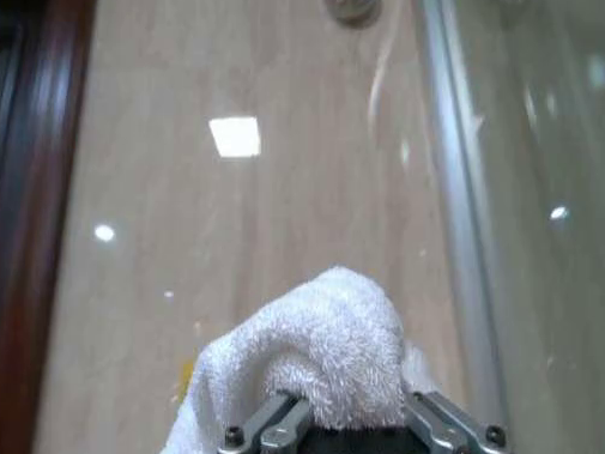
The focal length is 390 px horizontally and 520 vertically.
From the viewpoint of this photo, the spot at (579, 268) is 455mm away.
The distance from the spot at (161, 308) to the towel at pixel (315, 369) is 377mm.
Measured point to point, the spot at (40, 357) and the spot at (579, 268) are 646mm apart.
